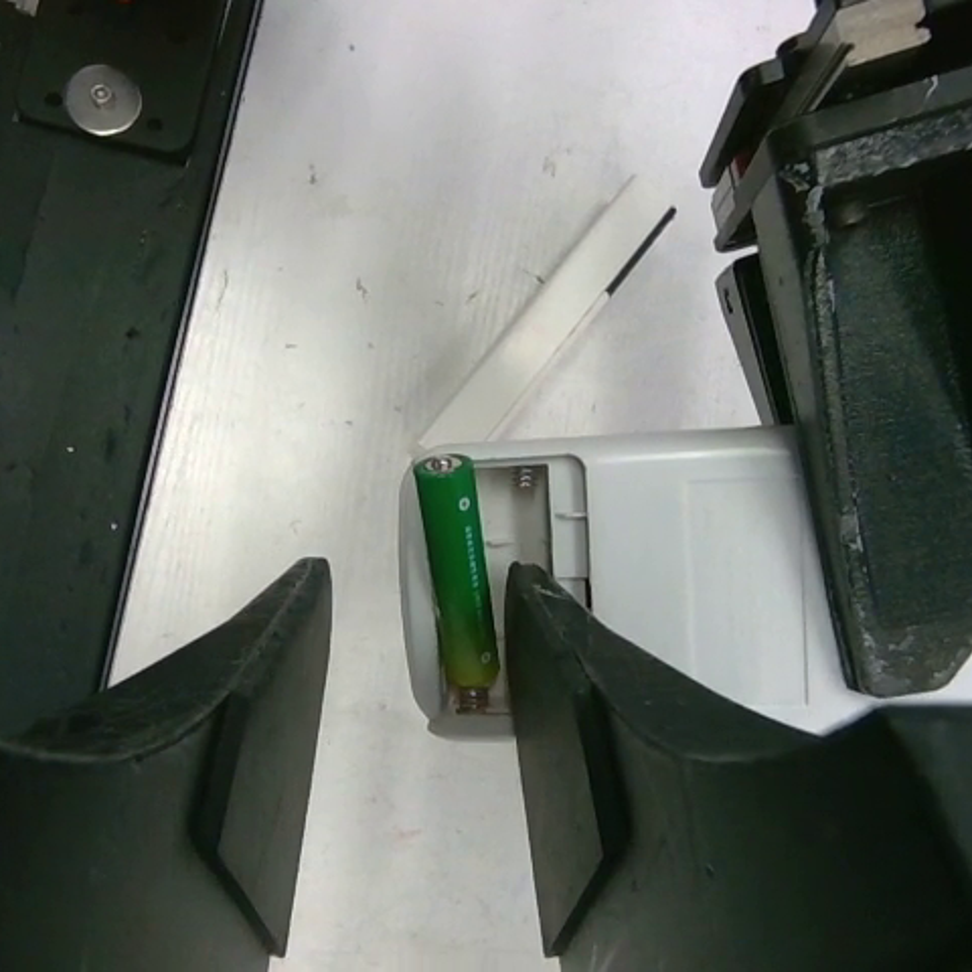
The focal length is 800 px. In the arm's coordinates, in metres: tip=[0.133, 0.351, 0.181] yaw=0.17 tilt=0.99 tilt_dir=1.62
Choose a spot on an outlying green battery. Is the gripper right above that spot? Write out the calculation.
Outlying green battery: at (446, 476)
Where the gripper would land: (415, 583)
Error right in the image ≈ 0.001 m
Error up in the image ≈ 0.018 m
Image right, in the arm's axes = (cos(yaw), sin(yaw)) = (cos(0.17), sin(0.17)) = (0.986, 0.169)
Image up, in the arm's axes = (-sin(yaw), cos(yaw)) = (-0.169, 0.986)
Move = error right × image right + error up × image up = 0.001 × (0.986, 0.169) + 0.018 × (-0.169, 0.986) = (-0.002, 0.018) m
Goal = tip + move = (0.133, 0.351) + (-0.002, 0.018) = (0.131, 0.369) m
Length of the move = √((-0.002)² + 0.018²) = 0.018 m
Lined up (within 0.02 m)? 0.018 < 0.02, so yes
